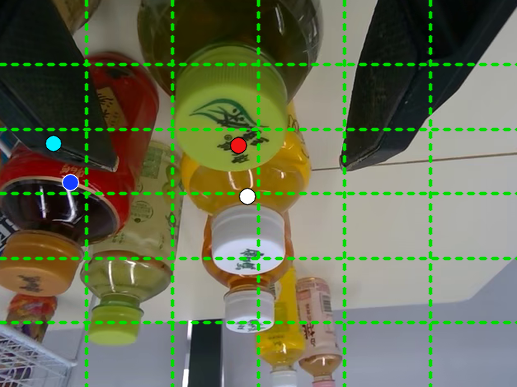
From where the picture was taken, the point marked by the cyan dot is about seven centimetres away.
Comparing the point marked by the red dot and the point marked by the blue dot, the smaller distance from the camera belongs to the point marked by the red dot.
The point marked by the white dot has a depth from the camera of fourteen centimetres.
